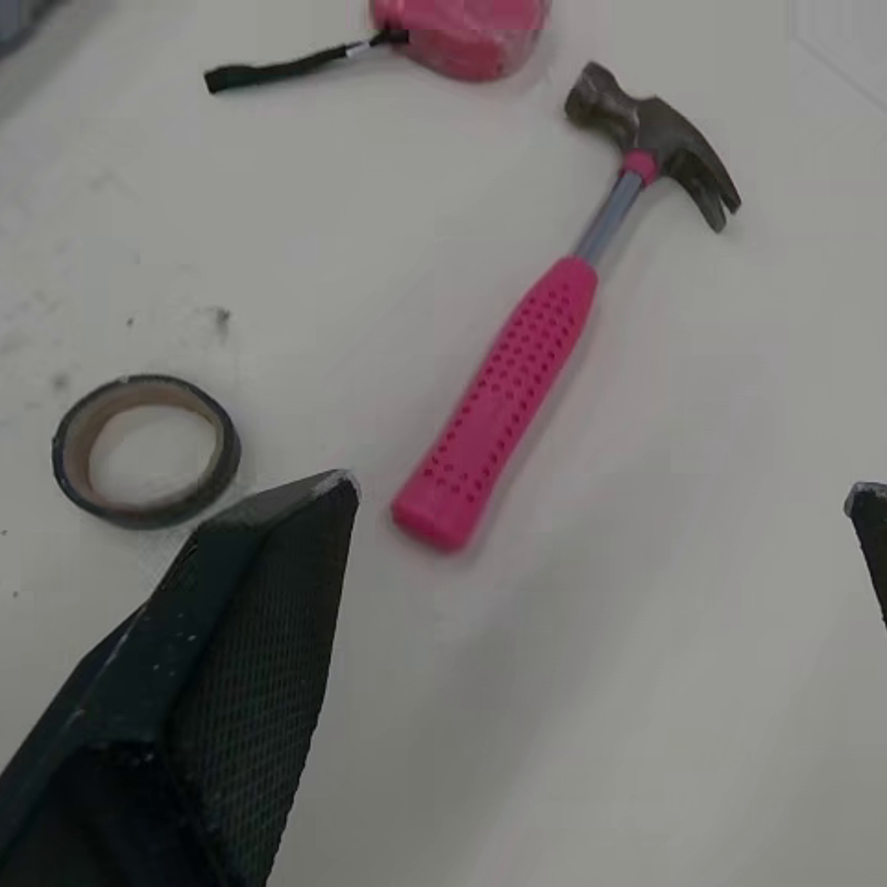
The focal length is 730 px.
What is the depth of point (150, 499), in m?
0.190
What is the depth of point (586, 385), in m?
0.227
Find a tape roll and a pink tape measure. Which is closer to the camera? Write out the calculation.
Tape roll: at (132, 392), depth ≈ 19.2 cm
Pink tape measure: at (475, 41), depth ≈ 24.8 cm
Depths: 19.2 < 24.8
Closer: tape roll
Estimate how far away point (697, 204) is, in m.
0.257
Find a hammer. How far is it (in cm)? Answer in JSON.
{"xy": [438, 507], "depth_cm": 19.4}
